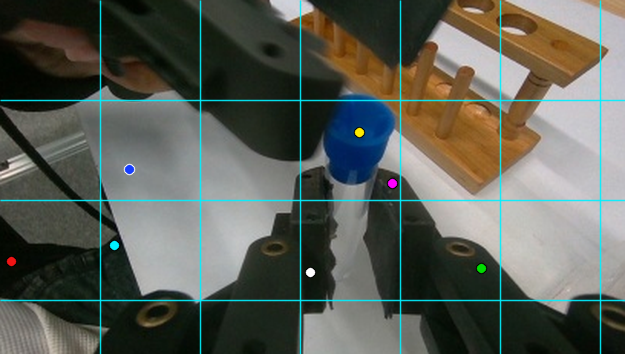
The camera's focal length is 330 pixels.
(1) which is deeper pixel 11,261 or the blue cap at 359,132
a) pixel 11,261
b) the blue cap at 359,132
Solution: a
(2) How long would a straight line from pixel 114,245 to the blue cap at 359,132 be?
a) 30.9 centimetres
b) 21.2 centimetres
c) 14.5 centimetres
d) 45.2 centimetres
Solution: a
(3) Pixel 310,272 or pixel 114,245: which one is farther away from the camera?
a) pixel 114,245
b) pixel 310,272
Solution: a
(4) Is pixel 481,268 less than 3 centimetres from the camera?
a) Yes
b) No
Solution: b
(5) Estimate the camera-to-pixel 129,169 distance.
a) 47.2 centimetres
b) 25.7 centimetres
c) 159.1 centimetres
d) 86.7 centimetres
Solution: b
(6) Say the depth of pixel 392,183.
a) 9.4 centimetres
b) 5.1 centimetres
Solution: a
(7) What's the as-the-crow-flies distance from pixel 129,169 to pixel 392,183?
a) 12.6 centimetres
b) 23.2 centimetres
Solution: b
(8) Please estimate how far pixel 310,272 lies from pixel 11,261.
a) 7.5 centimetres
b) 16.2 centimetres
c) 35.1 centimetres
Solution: c
